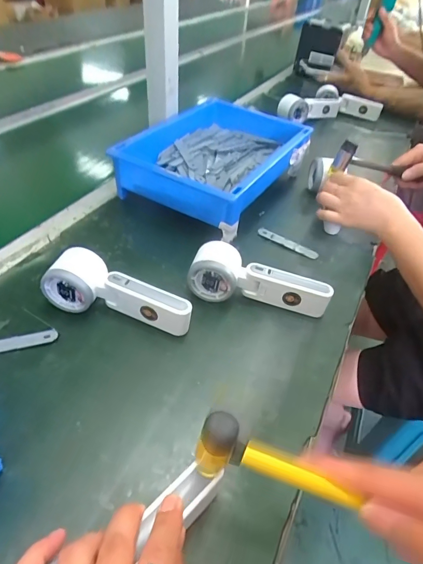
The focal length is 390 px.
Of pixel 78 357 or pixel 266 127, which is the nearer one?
pixel 78 357

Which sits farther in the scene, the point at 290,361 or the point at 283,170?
the point at 283,170

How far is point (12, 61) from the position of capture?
3.647 feet

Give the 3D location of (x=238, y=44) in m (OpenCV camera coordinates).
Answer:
(0.152, -1.347, 2.188)

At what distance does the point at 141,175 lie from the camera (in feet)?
1.800

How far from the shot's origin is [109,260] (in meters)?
0.513

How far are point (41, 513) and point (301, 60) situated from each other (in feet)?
4.379

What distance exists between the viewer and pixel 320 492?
0.257 meters

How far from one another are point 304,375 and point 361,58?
150.3 centimetres

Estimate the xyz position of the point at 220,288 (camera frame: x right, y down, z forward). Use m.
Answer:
(0.011, 0.008, 0.464)

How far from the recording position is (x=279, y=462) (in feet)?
0.873

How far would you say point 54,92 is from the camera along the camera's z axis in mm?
1242

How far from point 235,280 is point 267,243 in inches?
5.52

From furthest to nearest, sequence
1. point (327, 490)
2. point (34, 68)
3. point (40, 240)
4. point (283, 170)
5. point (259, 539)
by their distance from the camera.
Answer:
point (34, 68)
point (283, 170)
point (40, 240)
point (259, 539)
point (327, 490)

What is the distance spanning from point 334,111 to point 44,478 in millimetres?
1072

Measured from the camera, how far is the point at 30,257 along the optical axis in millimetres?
504

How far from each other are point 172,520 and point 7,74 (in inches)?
51.17

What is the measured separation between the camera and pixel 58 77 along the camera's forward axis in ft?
4.021

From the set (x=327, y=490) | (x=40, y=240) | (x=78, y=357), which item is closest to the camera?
(x=327, y=490)

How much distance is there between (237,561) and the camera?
28.5 centimetres

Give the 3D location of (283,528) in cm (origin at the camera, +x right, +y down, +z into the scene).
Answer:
(5.7, 19.3, 30.1)

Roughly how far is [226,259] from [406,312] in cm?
50.8

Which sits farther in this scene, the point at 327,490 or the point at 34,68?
the point at 34,68
